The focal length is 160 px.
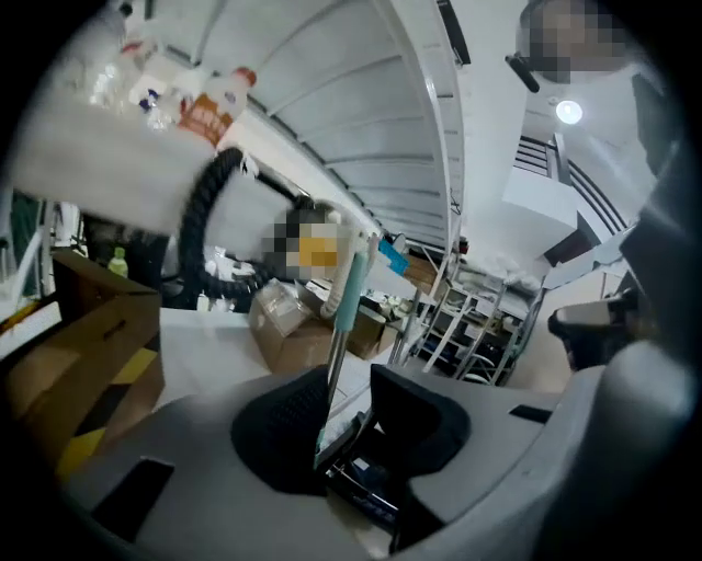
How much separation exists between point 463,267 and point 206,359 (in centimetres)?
316.1

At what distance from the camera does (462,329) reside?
7.651ft

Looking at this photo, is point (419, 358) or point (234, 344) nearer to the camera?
point (234, 344)

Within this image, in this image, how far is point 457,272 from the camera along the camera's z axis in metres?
2.540

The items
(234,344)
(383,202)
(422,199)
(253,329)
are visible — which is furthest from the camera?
(383,202)

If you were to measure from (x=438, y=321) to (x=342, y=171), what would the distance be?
8.755ft

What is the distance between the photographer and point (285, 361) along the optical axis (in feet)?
1.474

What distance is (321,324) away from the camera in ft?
1.999

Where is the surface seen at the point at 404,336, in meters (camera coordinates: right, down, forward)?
(0.202, 0.217, 0.596)

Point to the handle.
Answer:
(347,293)

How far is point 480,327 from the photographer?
2.139 meters

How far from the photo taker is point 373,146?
0.506 meters

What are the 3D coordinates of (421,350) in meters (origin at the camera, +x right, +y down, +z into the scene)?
(1.249, 1.242, 2.670)

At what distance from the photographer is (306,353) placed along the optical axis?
49.8 centimetres

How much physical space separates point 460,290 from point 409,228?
195.0 cm

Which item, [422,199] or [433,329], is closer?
[422,199]

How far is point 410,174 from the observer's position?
584 mm

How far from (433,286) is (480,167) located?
142.5cm
